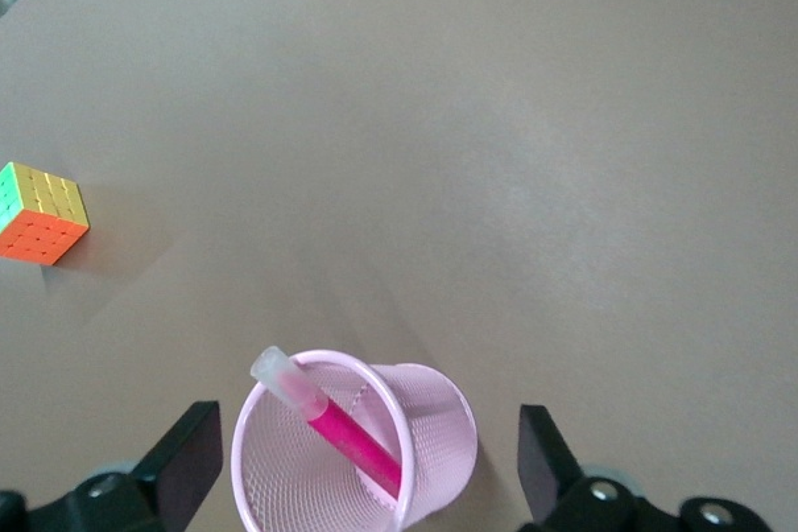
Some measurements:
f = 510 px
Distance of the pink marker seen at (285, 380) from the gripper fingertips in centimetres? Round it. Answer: 7 cm
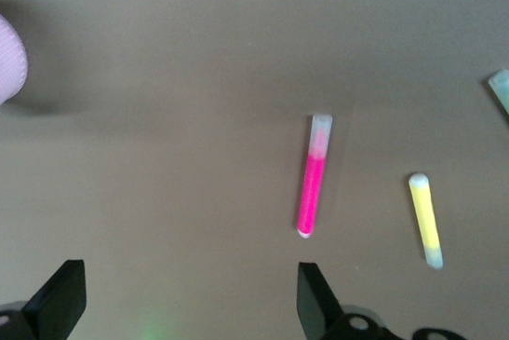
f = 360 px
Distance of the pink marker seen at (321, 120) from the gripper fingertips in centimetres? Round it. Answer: 18 cm
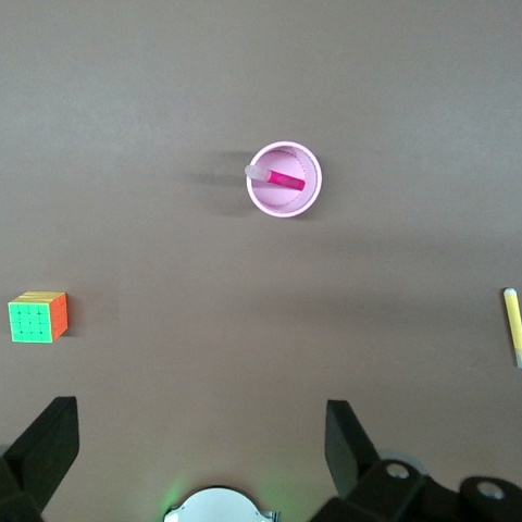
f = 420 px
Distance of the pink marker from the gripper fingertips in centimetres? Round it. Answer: 38 cm
